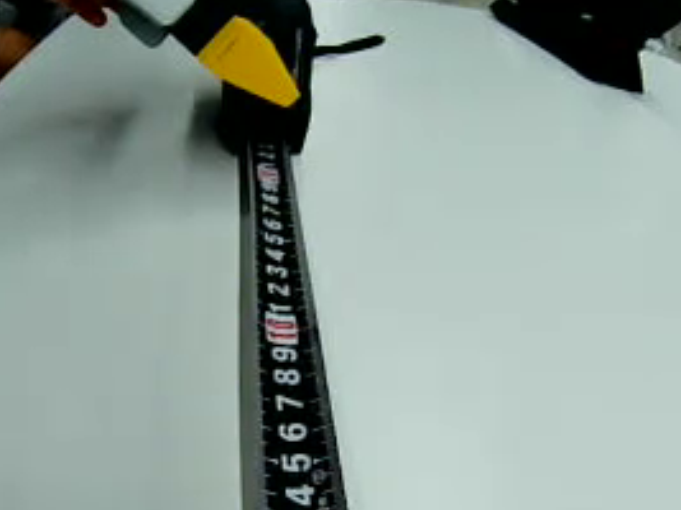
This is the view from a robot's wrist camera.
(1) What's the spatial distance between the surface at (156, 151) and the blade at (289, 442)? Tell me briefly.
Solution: Approximately 19.9 cm.
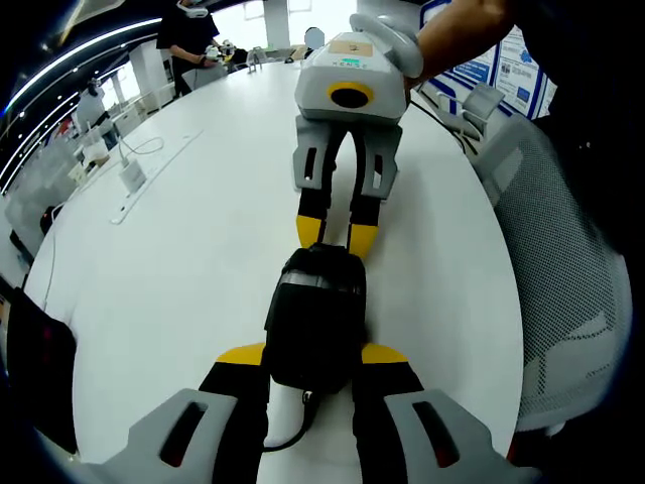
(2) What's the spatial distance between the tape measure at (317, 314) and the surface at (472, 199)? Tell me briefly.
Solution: Approximately 30.7 cm.
